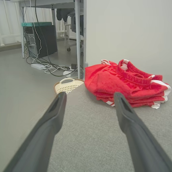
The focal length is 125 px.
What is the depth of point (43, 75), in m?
1.389
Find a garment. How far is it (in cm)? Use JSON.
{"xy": [127, 85], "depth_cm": 30.8}
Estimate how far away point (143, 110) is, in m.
0.313
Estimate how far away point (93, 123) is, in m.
0.283
